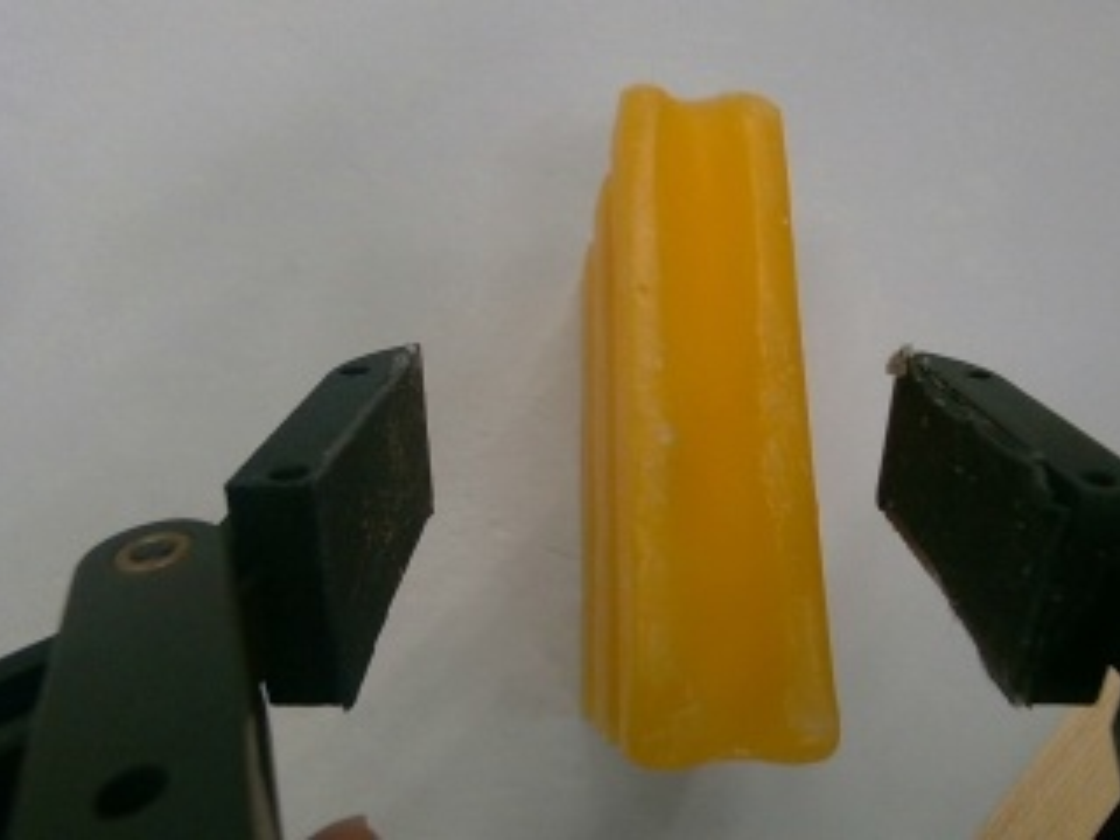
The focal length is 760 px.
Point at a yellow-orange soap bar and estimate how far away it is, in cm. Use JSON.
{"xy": [708, 691], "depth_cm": 10.2}
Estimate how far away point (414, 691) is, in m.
0.162
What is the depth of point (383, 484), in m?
0.093
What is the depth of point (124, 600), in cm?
6.6
